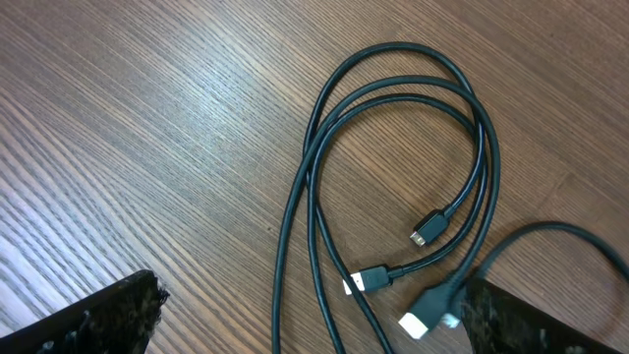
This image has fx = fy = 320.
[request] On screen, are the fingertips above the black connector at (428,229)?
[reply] No.
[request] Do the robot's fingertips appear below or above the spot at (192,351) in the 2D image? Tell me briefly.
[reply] In the 2D image, the robot's fingertips are above the spot at (192,351).
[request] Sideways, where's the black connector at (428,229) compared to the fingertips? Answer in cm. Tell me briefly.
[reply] Estimate: 7.7 cm right.
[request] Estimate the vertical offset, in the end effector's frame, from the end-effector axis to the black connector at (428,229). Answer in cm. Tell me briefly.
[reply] It's 5.3 cm down.
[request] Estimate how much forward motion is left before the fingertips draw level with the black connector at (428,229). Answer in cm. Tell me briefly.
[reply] 10.6 cm from the fingertips.
